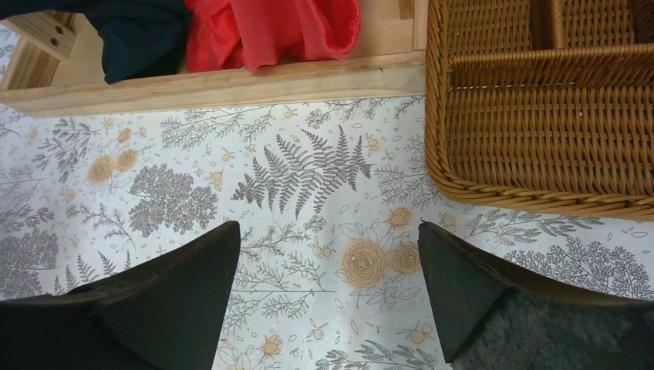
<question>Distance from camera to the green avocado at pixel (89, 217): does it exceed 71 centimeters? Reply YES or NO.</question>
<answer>This photo doesn't show any green avocado.</answer>
<question>Do you have the basket in sight? Reply YES or NO.</question>
<answer>YES</answer>
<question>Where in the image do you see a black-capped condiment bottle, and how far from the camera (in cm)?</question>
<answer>I can't spot any black-capped condiment bottle.</answer>
<question>If you stretched a string from pixel (257, 239) straight to pixel (359, 66), how long would it be?</question>
<answer>around 20.1 centimeters</answer>
